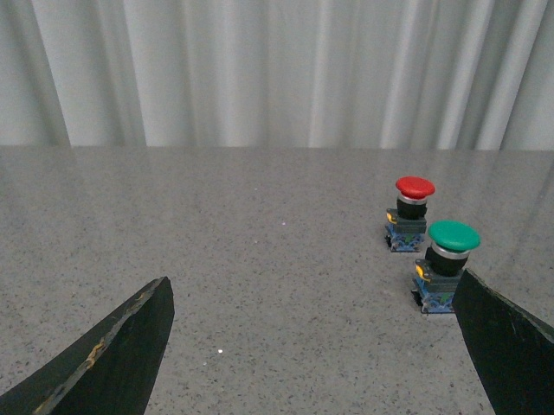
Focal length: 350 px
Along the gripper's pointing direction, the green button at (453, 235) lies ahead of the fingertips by 147 mm.
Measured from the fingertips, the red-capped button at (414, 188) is 276 mm away.
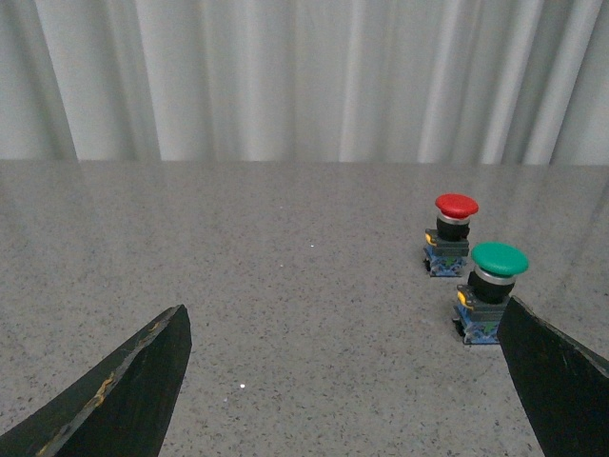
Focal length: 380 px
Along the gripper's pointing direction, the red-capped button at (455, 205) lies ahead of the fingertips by 234 mm.
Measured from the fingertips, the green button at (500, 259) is 212 mm away.
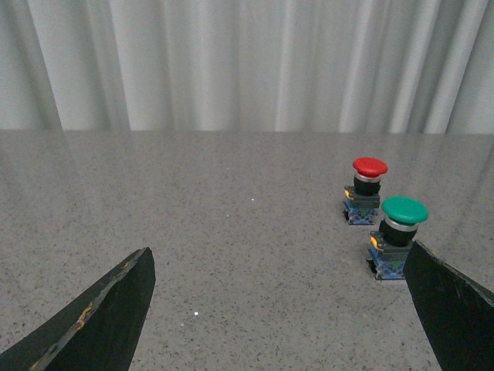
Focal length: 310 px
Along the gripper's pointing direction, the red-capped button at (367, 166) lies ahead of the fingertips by 234 mm.
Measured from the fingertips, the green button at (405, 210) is 212 mm away.
